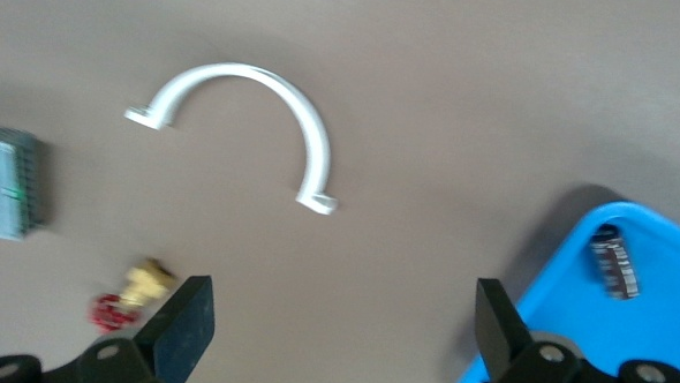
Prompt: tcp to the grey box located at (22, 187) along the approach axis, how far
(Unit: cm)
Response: 25.7 cm

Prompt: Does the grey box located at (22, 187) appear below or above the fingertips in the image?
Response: above

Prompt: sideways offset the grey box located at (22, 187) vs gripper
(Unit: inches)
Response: 12.7 in to the left

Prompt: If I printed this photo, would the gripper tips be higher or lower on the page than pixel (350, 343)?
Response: higher

